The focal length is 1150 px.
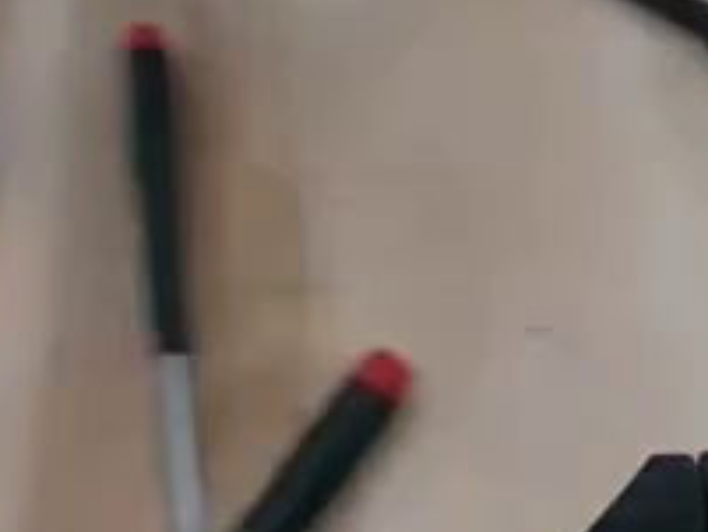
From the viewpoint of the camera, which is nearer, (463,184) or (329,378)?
(329,378)

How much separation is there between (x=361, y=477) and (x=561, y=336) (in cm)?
5.9

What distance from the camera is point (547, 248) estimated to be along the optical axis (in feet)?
0.95

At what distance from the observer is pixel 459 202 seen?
0.30 m

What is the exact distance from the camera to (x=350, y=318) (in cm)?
28.6

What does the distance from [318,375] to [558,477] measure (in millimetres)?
63

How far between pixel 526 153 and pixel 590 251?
3.8 centimetres

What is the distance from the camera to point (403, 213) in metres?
0.30

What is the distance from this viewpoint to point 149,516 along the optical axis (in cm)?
26.1

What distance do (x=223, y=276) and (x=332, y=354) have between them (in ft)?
0.12

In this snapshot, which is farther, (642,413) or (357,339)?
(357,339)

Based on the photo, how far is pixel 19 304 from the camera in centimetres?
30.3

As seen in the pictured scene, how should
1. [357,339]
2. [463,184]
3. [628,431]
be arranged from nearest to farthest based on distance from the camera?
[628,431] → [357,339] → [463,184]

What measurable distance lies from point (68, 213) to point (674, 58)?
174 mm

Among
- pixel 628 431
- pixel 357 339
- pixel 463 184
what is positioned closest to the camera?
pixel 628 431

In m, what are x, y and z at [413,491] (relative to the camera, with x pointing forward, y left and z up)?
(0.255, -0.014, -0.050)

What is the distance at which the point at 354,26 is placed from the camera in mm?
353

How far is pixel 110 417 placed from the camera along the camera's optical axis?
0.913ft

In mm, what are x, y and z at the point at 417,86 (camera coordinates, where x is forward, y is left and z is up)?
(333, -20, 52)

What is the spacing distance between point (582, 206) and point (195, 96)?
0.12 meters

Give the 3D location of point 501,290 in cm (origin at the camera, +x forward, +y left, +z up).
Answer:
(28.5, -3.8, -0.6)

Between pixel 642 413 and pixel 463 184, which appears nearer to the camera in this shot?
pixel 642 413

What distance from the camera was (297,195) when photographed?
0.31 meters
